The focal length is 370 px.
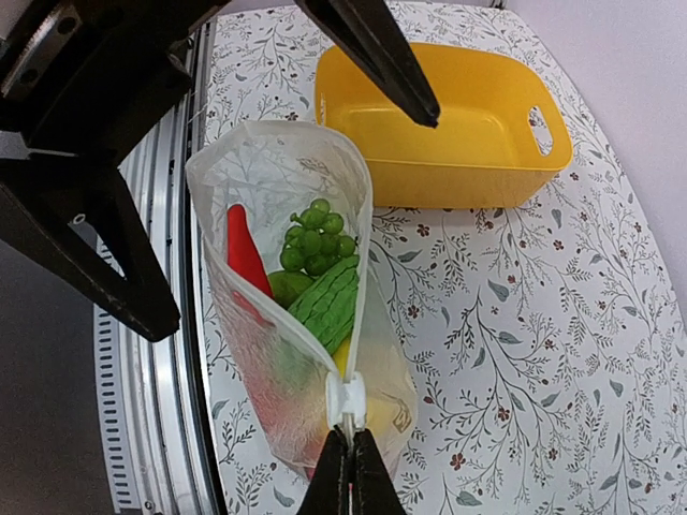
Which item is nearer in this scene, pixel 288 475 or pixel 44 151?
pixel 44 151

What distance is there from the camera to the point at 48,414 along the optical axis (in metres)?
0.33

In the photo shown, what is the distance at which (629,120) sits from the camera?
1.597 feet

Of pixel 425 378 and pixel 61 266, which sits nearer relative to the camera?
pixel 61 266

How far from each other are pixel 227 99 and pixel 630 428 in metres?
0.77

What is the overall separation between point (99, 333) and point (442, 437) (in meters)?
0.42

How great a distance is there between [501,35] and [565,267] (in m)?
0.53

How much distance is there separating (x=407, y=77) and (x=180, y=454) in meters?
0.41

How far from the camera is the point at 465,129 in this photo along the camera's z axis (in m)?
0.51

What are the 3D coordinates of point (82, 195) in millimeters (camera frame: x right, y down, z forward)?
(-90, -20, 102)

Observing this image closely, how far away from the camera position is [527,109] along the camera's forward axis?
45.6cm

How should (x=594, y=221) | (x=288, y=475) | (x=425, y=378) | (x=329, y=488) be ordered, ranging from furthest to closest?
(x=594, y=221)
(x=425, y=378)
(x=288, y=475)
(x=329, y=488)

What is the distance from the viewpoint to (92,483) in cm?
30.5

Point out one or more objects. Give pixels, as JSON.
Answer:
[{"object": "bag", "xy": [279, 172]}, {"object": "yellow basket", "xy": [452, 162]}, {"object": "zipper", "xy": [365, 269]}, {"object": "food", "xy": [311, 247]}]

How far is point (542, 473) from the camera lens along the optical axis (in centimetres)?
33.6

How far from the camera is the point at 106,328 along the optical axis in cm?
38.0

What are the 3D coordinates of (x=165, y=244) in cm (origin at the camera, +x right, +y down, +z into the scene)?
(-22.7, -1.4, 42.7)

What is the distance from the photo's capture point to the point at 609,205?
486 millimetres
